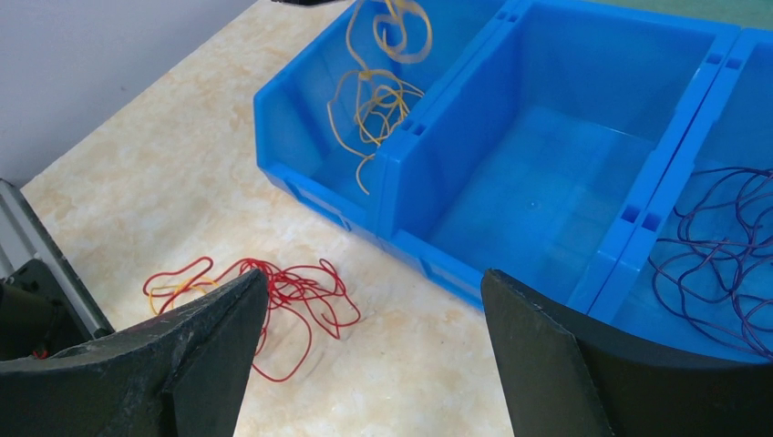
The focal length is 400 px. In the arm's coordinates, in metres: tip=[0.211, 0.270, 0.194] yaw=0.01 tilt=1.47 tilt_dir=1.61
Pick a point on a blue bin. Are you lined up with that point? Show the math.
Blue bin: pixel (521, 179)
Spot straight below the gripper: (433, 382)
Offset right in the picture ≈ 0.095 m
Offset up in the picture ≈ 0.172 m
Picture right, in the arm's axes = (cos(yaw), sin(yaw)) = (cos(0.01), sin(0.01)) = (1.000, 0.010)
Picture up, in the arm's axes = (-sin(yaw), cos(yaw)) = (-0.010, 1.000)
Move = offset right * picture right + offset up * picture up = 0.095 * (1.000, 0.010) + 0.172 * (-0.010, 1.000) = (0.093, 0.173) m
New position = tip + move = (0.211, 0.270) + (0.093, 0.173) = (0.304, 0.443) m
Length of the move = sqrt(0.093^2 + 0.173^2) = 0.196 m
Lined up (within 0.02 m)? 0.196 >= 0.02, so no
